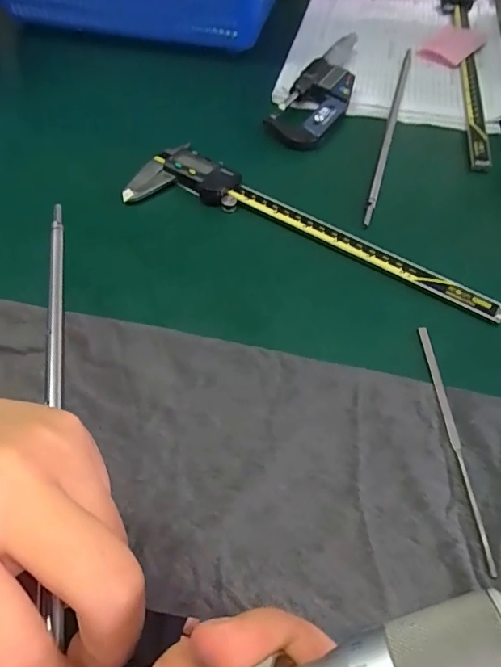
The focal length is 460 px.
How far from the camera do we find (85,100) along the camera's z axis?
1.682 ft

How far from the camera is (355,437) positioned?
0.248m

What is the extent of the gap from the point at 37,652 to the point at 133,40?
552 mm

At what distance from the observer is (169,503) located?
0.749 ft

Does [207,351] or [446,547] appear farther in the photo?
[207,351]

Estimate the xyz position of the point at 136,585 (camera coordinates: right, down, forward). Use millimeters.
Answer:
(-30, 66, 122)

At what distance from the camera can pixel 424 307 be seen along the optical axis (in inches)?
12.05

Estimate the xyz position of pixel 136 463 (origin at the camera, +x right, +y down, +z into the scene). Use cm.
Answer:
(-5.9, 6.7, 23.9)

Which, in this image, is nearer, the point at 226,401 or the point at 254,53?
the point at 226,401

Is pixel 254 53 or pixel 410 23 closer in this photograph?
pixel 254 53

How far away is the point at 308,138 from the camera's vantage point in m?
0.392

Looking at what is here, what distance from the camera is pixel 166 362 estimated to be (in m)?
0.272

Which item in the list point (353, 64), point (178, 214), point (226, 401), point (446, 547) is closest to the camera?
point (446, 547)

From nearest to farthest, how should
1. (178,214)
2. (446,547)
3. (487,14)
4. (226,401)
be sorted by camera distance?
1. (446,547)
2. (226,401)
3. (178,214)
4. (487,14)

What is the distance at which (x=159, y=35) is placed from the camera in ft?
1.621

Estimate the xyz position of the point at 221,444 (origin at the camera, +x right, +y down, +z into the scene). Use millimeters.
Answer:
(-16, 59, 245)

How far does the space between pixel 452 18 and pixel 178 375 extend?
53.2cm

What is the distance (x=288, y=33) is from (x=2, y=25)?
0.959 feet

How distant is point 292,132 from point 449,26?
0.904ft

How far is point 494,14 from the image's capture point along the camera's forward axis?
1.725 ft

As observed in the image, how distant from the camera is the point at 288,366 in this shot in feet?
0.880

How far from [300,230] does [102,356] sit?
167 mm
